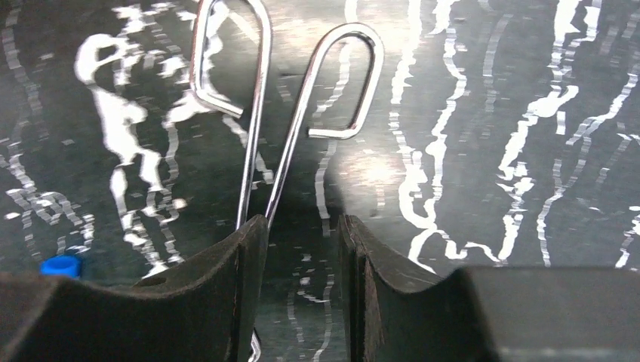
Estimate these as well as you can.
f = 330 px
Estimate how far from the lens the spot at (523, 131) is.
(A) 30.2 cm
(B) 8.2 cm
(C) 15.7 cm
C
Range to the spot at (335, 78)?
(A) 25.1 cm
(B) 7.8 cm
(C) 4.4 cm
(D) 14.0 cm
D
How far away from the viewer does the spot at (456, 148) sit?
(A) 10.1 cm
(B) 15.6 cm
B
Next: depth of the spot at (550, 247) minus depth of the spot at (109, 83).
(A) 4.9 cm
(B) 2.5 cm
A
